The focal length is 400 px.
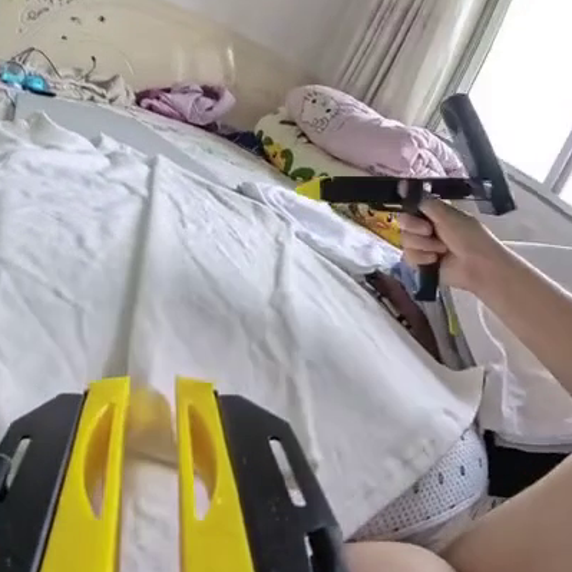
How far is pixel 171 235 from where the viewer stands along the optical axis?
0.478m

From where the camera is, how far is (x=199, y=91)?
2.207 m

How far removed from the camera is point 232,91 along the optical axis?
2.485 m

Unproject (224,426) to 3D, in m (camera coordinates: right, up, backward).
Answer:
(-0.015, -0.035, -0.097)

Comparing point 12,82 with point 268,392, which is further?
point 12,82

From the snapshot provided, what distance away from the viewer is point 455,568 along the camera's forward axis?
23.4 centimetres

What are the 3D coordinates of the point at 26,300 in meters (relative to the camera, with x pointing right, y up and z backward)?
(-0.176, -0.004, -0.239)

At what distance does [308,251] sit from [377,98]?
2082 mm

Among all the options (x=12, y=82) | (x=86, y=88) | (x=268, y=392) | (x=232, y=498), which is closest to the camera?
(x=232, y=498)

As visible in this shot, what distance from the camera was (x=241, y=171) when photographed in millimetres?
1359

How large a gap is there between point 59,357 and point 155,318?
99 millimetres

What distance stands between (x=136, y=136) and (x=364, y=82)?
186.9 cm

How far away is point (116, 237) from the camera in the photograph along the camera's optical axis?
40.4cm

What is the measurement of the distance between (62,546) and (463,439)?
1.629 ft

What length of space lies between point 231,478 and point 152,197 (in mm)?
556

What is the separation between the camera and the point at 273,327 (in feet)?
1.299

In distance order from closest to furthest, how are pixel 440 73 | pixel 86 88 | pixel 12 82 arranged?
pixel 12 82 < pixel 86 88 < pixel 440 73

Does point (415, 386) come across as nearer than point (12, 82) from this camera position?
Yes

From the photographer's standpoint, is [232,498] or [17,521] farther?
[232,498]

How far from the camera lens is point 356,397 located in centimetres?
37.1

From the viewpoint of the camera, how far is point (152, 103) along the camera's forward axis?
2.035 meters

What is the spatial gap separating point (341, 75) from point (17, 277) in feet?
9.245

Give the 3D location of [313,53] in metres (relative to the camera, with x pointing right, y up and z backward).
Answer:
(0.284, 1.622, -2.713)
